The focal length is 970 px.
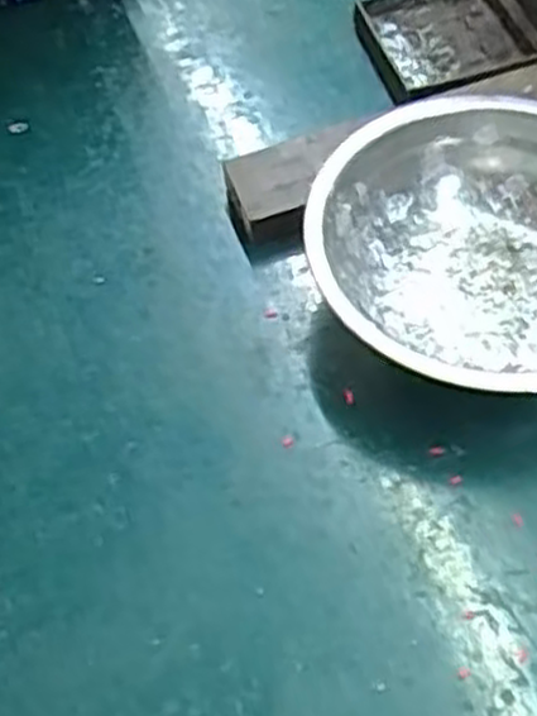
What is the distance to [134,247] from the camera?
38.7 cm

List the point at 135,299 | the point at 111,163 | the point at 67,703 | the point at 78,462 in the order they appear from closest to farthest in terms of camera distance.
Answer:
the point at 67,703
the point at 78,462
the point at 135,299
the point at 111,163

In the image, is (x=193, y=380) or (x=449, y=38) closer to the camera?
(x=193, y=380)

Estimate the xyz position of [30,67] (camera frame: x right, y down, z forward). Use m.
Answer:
(-0.114, -0.139, 0.454)

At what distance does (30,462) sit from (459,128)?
7.94 inches

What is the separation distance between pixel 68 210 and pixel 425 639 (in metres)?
0.220

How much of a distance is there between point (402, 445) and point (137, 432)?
93mm

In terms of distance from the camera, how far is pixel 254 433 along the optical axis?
33.9cm

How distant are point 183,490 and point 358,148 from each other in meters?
0.141

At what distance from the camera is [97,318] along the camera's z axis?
1.218 feet

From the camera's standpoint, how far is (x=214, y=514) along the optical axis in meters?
0.326

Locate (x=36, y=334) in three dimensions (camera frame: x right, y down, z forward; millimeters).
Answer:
(-88, -9, 367)

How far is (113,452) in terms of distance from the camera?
0.341 metres

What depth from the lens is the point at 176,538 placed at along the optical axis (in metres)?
0.323

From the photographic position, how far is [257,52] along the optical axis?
1.471 ft

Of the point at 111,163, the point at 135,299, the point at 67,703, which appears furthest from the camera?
the point at 111,163

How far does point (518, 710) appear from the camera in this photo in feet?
0.941

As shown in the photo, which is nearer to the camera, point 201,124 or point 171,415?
point 171,415

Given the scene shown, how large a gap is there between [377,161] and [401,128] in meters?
0.016

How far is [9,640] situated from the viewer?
30.8cm

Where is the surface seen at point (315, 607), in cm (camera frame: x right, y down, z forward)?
(1.5, 7.6, 30.7)

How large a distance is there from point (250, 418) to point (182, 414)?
0.025m

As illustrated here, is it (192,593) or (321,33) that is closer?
(192,593)
